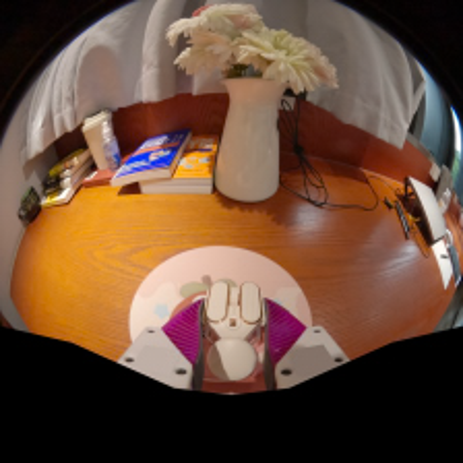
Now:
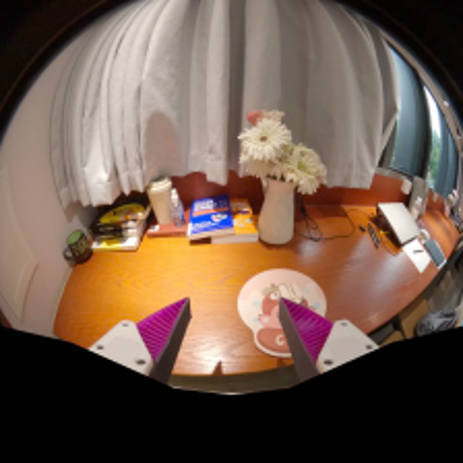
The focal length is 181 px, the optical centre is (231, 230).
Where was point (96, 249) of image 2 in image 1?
[42, 205]
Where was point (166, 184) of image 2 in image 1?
[99, 118]
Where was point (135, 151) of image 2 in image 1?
[67, 89]
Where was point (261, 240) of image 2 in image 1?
[217, 192]
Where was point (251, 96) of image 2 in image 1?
[211, 4]
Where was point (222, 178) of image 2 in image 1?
[155, 92]
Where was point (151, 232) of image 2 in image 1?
[86, 181]
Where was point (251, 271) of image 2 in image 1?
[179, 243]
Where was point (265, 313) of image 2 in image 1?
hidden
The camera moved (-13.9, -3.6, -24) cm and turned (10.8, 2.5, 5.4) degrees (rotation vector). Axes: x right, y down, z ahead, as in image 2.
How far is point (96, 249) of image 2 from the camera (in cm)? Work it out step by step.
In image 1: (42, 205)
Lens distortion: too large to triangulate
Estimated depth ≈ 53.1 cm
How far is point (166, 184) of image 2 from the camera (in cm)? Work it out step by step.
In image 1: (99, 118)
Lens distortion: too large to triangulate
Estimated depth ≈ 53.5 cm
